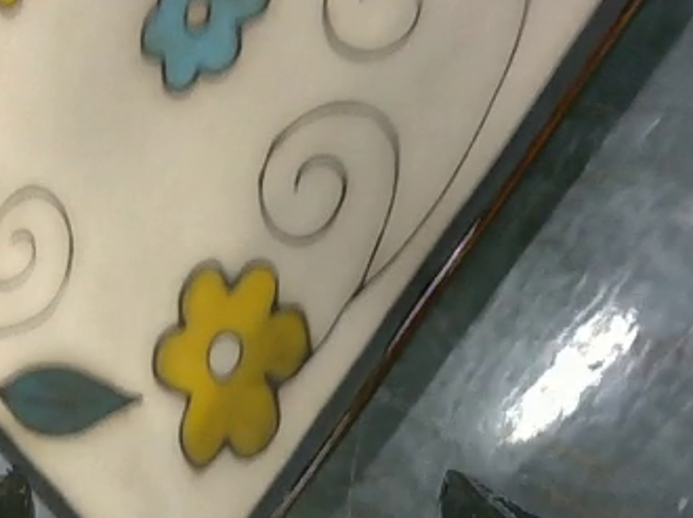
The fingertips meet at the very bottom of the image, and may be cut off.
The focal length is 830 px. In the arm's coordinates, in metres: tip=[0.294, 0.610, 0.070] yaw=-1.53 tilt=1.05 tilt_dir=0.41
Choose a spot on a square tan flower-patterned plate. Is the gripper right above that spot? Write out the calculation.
Square tan flower-patterned plate: at (173, 135)
Spot straight below the gripper: (317, 484)
Offset right in the picture: about -0.042 m
Offset up in the picture: about 0.086 m
Picture right, in the arm's axes = (cos(yaw), sin(yaw)) = (cos(-1.53), sin(-1.53)) = (0.041, -0.999)
Picture up, in the arm's axes = (-sin(yaw), cos(yaw)) = (0.999, 0.041)
Move = offset right * picture right + offset up * picture up = -0.042 * (0.041, -0.999) + 0.086 * (0.999, 0.041) = (0.084, 0.045) m
Target = tip + move = (0.294, 0.610) + (0.084, 0.045) = (0.378, 0.655) m
Distance to move = sqrt(0.084^2 + 0.045^2) = 0.095 m
Lined up (within 0.02 m)? 0.095 >= 0.02, so no
